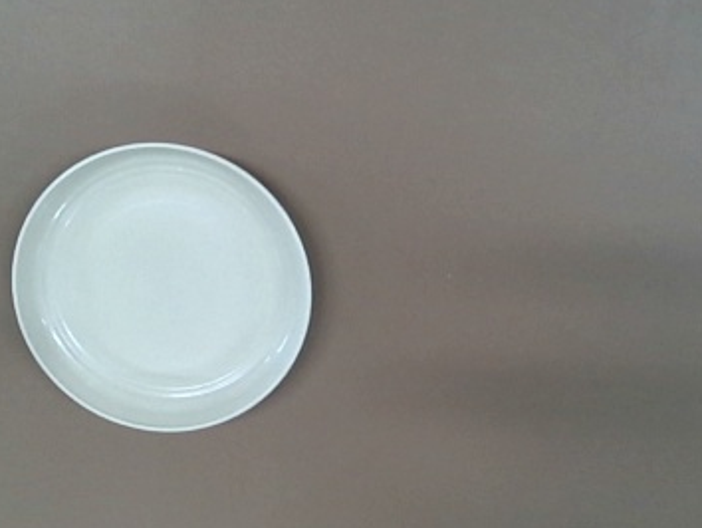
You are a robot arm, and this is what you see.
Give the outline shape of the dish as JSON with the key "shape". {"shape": "round"}
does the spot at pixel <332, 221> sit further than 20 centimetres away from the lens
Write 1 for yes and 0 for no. 1
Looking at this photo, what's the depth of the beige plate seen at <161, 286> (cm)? 52.0
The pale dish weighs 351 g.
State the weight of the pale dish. The pale dish weighs 351 g.
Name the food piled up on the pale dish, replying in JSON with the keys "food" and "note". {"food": null, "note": "The dish is empty; there is no food on it."}
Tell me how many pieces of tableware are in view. Just one.
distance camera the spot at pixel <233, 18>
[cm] 48.3
